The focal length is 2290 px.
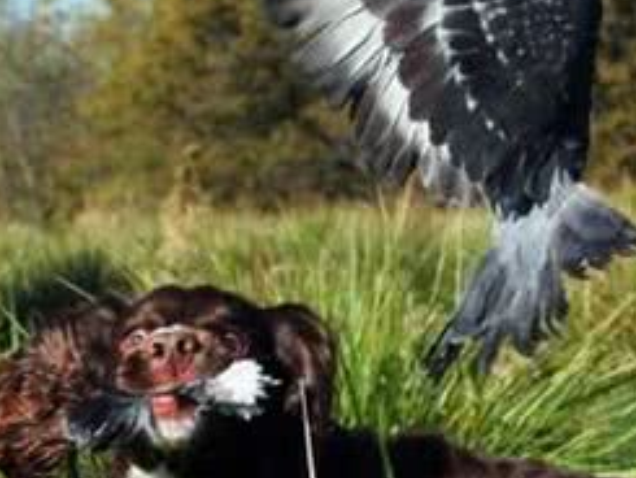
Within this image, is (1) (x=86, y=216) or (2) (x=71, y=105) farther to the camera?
(2) (x=71, y=105)

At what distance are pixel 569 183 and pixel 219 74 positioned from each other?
92.8ft

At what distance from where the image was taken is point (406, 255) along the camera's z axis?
23.6 feet

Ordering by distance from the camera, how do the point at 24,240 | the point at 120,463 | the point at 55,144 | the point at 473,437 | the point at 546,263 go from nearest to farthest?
the point at 546,263 < the point at 120,463 < the point at 473,437 < the point at 24,240 < the point at 55,144

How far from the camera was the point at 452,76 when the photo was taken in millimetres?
2902

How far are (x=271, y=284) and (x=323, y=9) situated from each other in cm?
348

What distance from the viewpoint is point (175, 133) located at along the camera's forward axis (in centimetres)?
3174

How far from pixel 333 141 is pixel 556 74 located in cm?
2500

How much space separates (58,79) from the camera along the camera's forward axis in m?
32.7

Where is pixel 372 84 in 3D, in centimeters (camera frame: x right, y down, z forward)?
(7, -20, 296)

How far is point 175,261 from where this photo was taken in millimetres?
7365

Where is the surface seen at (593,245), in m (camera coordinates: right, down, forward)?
(0.33, 0.01, 2.79)

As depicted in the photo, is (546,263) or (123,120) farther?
(123,120)

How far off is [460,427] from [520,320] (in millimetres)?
2161

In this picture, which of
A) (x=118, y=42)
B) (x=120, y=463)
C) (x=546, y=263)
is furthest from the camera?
(x=118, y=42)

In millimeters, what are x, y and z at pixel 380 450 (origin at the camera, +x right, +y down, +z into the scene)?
(97, 330, 3580)

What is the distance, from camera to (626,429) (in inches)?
206

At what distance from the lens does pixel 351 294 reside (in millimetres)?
5440

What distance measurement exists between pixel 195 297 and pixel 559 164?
0.70 metres

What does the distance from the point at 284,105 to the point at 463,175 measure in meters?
26.4

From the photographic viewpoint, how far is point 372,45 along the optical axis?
2.94 metres

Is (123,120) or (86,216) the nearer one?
(86,216)

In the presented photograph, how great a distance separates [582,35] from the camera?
2.79 m
